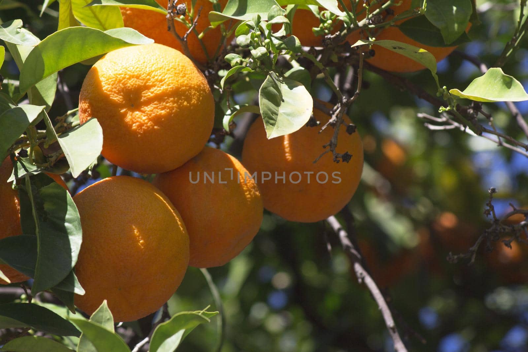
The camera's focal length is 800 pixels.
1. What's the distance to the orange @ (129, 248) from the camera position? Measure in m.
0.424 metres
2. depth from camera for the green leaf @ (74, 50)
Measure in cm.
43.5 centimetres
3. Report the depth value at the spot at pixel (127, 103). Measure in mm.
444 millimetres
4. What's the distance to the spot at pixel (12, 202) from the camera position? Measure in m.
0.442 metres
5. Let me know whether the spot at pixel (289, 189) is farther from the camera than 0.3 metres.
yes
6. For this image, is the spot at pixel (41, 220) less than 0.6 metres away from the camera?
yes
